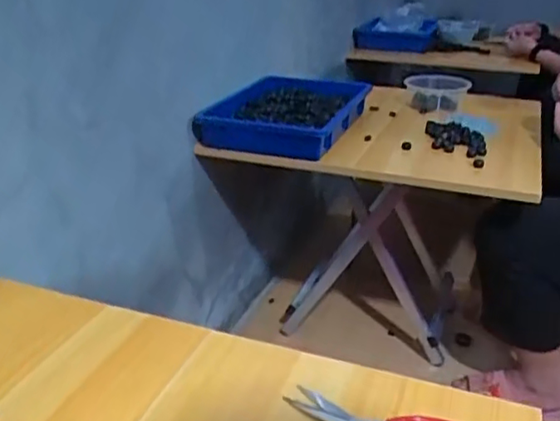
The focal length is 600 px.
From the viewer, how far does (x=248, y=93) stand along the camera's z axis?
1.218 metres

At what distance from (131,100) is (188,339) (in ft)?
1.564

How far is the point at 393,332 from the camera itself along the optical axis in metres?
1.467

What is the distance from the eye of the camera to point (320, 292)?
141.4cm

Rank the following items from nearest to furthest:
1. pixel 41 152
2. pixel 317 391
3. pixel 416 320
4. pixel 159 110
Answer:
pixel 317 391
pixel 41 152
pixel 159 110
pixel 416 320

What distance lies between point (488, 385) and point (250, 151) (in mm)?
696

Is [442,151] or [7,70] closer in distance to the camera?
[7,70]

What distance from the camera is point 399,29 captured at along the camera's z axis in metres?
2.115

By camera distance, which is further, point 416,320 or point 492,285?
point 416,320

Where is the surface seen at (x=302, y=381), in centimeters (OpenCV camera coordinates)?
(1.9, 14.8, 52.0)

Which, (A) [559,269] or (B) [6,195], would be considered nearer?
(B) [6,195]

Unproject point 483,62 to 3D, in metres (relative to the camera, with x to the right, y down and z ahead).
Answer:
(0.651, -0.473, 1.919)

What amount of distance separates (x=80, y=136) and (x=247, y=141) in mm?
314

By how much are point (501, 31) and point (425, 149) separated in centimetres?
128.2

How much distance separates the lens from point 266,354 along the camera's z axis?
0.555 m

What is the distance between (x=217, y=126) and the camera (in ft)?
3.398

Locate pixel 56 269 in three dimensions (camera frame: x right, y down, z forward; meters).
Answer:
(-0.313, 0.083, 0.837)

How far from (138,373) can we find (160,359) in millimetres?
26

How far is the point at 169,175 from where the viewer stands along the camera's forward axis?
1.068 m

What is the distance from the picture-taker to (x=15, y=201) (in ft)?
2.529

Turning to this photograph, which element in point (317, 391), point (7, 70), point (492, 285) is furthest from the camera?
point (492, 285)

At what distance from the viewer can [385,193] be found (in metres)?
1.302

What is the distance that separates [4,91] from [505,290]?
2.985 ft
